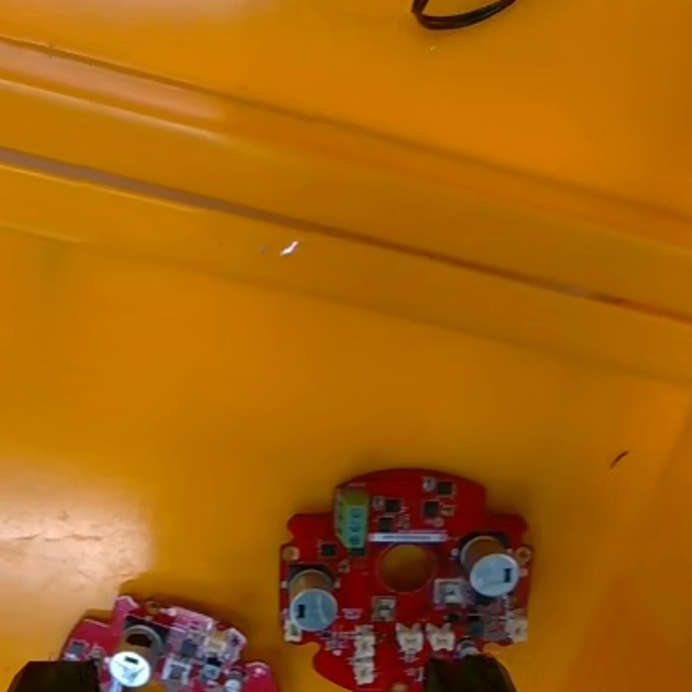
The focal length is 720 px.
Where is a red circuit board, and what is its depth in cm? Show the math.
Location: (393, 565)
Opposite edges: (280, 583), (529, 583)
Apparent size = 529 - 280 = 249 px
Real size ≈ 9.1 cm
Distance = focal length · real size / apparent size = 720 · 9.1 / 249 = 26.3 cm
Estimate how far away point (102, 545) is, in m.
0.262
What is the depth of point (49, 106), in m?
0.148
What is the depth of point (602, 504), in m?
0.255
